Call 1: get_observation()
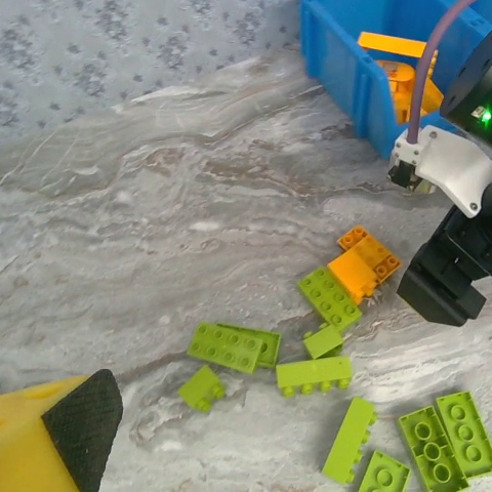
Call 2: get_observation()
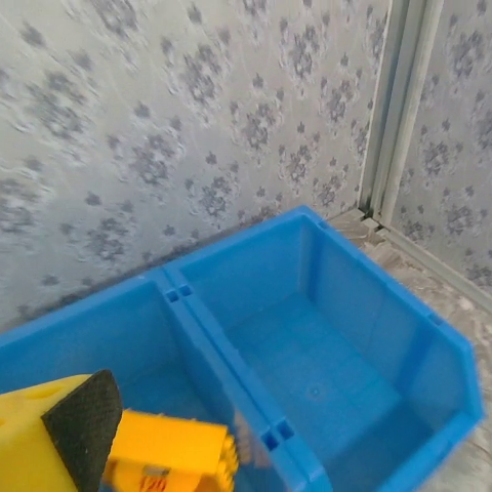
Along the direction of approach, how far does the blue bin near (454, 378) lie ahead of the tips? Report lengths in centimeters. 16.7 cm.
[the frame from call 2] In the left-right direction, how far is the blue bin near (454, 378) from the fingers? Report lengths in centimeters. Right by 11.2 cm.
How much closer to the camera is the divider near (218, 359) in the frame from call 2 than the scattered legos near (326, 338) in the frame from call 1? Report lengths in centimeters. 8.2 cm.
